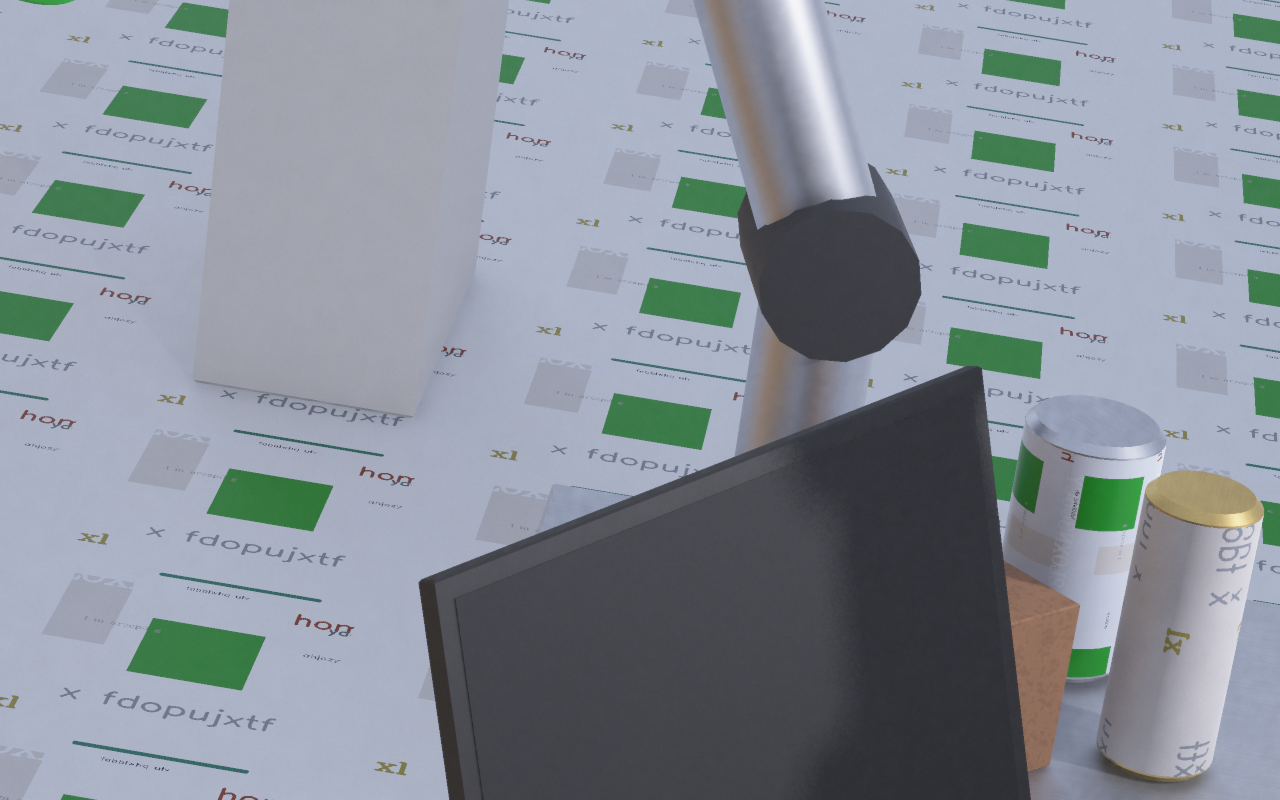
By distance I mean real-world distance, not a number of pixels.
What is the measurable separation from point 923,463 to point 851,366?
9.74 inches

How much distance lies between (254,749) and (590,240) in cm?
132.1

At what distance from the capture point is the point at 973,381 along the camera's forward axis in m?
1.758

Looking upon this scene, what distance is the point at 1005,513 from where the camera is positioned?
4256mm

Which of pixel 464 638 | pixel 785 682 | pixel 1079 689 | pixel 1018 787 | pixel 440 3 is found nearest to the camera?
pixel 464 638

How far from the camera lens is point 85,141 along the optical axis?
487.8 centimetres

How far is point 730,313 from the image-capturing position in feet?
15.264

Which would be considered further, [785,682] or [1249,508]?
[1249,508]

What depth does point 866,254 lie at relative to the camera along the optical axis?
1934 mm

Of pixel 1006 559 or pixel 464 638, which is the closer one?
pixel 464 638

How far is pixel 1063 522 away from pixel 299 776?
67.58 inches

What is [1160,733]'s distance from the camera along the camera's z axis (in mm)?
1883

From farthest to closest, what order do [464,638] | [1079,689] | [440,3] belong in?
[440,3]
[1079,689]
[464,638]

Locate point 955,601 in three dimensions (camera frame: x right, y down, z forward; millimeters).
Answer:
(131, 84, 1752)

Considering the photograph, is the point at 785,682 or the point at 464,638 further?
the point at 785,682

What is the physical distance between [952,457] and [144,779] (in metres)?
1.885

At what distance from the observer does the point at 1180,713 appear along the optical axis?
1.878 m

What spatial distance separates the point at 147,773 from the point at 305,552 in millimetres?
469

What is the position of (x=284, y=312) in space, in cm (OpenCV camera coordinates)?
(-35.8, -8.8, 424.7)

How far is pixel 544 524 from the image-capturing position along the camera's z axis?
206.0 cm

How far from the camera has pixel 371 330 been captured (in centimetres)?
424.3

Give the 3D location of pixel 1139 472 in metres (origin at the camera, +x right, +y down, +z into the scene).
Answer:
(0.229, 0.033, 1.935)

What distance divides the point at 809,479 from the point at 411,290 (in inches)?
101.17
